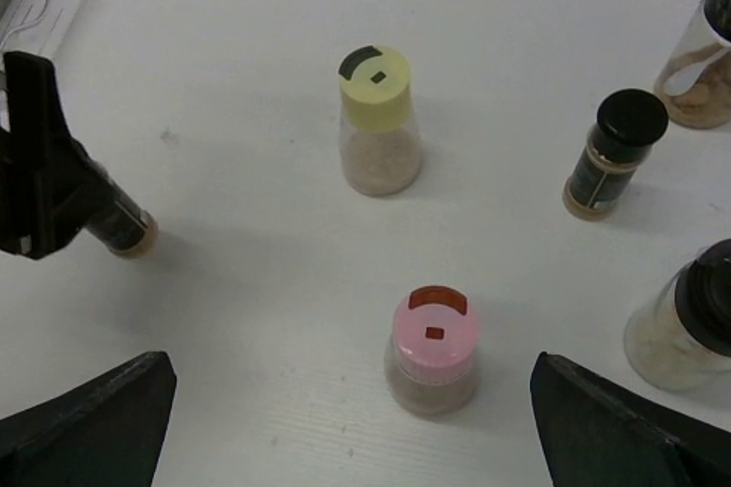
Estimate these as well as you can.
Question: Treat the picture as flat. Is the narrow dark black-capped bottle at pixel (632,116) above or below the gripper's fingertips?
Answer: above

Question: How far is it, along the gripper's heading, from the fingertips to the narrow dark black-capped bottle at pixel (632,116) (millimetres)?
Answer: roughly 227 millimetres

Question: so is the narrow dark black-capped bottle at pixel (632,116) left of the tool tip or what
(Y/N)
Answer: N

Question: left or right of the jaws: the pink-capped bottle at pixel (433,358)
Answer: right

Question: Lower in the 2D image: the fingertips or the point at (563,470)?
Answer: the point at (563,470)

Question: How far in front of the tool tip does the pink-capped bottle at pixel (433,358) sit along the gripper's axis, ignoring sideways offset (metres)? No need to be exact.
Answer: roughly 0.09 metres

